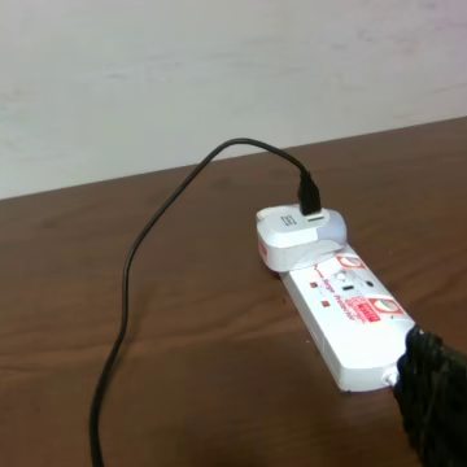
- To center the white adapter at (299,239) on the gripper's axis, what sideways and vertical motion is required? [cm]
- It's 9.0 cm to the right and 7.1 cm down in the gripper's frame.
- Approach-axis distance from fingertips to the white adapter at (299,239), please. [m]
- 0.226 m forward.
